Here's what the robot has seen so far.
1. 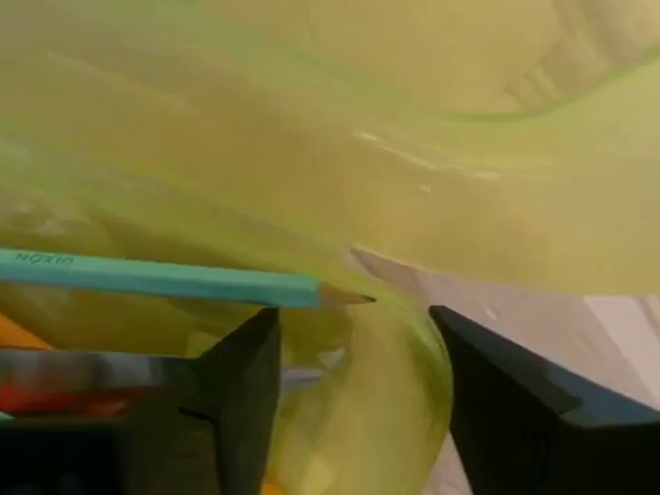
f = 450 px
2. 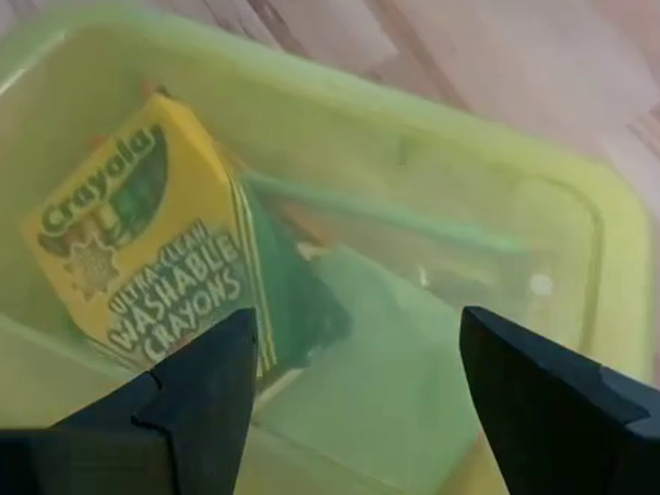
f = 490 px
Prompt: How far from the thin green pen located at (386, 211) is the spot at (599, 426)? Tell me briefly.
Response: ~162 mm

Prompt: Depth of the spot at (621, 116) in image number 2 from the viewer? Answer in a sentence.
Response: It's roughly 217 mm from the lens.

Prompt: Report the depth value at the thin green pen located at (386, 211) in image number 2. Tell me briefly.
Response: Looks like 220 mm.

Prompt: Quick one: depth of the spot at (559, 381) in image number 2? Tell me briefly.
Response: Roughly 71 mm from the viewpoint.

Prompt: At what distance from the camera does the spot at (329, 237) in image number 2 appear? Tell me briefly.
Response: Estimated at 218 mm.

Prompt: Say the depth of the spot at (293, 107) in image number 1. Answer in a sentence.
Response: I'd estimate 114 mm.

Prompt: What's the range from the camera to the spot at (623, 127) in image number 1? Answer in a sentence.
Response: Its depth is about 129 mm.

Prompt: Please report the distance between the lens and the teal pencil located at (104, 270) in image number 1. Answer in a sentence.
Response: I'd say 98 mm.

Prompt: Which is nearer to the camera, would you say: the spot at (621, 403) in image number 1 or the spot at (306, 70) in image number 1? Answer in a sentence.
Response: The nearer one is the spot at (621, 403) in image number 1.

